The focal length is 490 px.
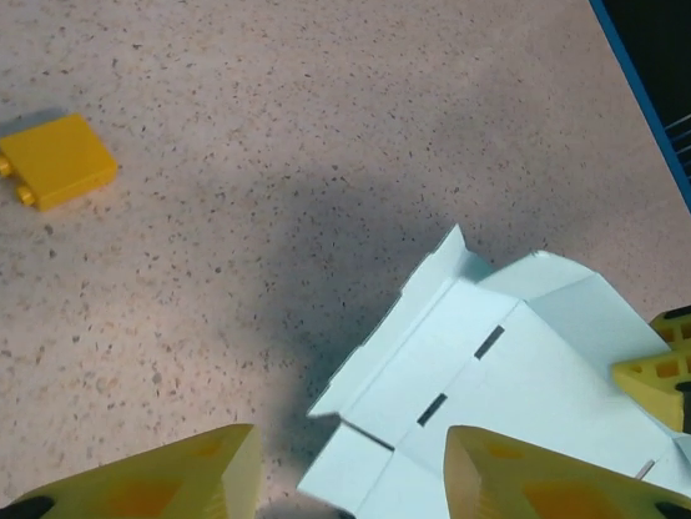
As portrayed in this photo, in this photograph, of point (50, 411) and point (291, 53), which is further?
point (291, 53)

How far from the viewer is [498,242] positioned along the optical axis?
15.14 inches

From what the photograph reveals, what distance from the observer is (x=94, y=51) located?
0.855 ft

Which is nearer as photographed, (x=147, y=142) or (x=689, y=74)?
(x=147, y=142)

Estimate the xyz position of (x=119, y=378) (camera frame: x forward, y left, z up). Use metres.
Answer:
(0.216, 0.102, -0.054)

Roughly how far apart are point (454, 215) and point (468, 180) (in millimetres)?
41

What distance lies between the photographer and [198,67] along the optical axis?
0.958ft

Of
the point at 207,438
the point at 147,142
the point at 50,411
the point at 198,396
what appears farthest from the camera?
the point at 147,142

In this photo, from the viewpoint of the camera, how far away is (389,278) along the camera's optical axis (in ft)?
1.03

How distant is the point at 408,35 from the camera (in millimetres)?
412

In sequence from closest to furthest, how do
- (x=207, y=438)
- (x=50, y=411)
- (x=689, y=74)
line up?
1. (x=207, y=438)
2. (x=50, y=411)
3. (x=689, y=74)

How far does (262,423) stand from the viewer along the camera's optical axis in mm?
243

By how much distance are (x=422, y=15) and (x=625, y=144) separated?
11.86 inches

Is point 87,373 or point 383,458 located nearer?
point 87,373

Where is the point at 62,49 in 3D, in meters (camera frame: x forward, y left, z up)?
(0.252, 0.147, 0.109)

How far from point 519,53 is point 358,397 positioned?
0.42 meters

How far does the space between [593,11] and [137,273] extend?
2.215 ft

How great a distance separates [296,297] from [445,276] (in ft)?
0.31

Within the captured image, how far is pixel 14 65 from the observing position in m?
0.24

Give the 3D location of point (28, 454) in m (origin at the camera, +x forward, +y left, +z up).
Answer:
(0.190, 0.127, -0.078)

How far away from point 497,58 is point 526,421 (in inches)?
14.12

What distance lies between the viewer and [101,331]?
0.718 feet

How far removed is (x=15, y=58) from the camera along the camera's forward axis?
0.24 meters
